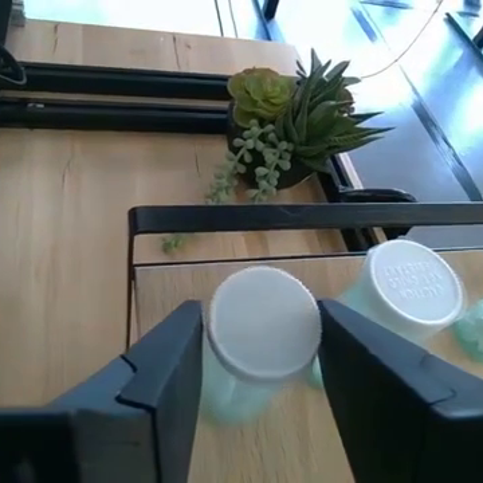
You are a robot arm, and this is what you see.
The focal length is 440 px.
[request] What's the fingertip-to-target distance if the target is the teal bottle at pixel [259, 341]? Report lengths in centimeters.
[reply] about 1.3 cm
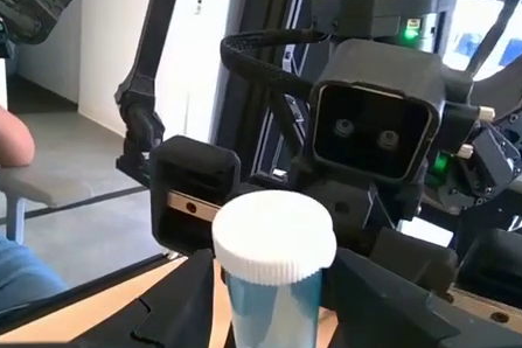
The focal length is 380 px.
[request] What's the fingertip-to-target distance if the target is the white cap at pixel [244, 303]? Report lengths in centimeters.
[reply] about 1.9 cm
